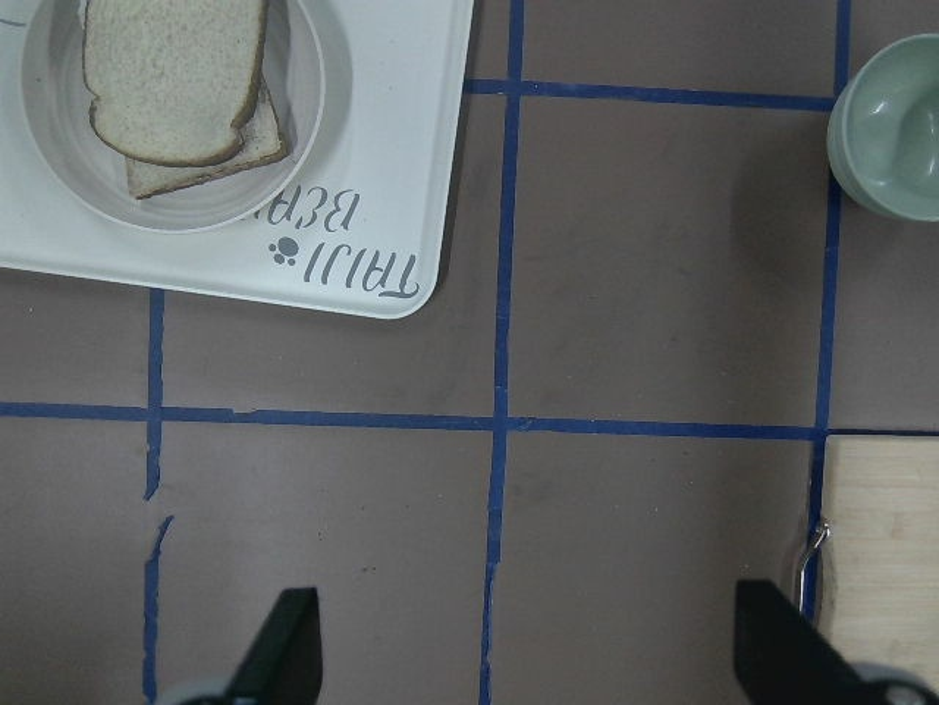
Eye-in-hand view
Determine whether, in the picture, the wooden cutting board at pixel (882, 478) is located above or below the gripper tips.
Above
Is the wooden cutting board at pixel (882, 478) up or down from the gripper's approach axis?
Down
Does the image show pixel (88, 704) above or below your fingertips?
Below
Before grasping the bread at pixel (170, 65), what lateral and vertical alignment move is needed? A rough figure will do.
Left: 20 cm, then up: 21 cm
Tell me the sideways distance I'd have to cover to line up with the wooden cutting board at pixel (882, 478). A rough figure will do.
Right: 28 cm
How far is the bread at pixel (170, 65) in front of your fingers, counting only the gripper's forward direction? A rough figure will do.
29 cm
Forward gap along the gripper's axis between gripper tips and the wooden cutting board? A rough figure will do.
32 cm
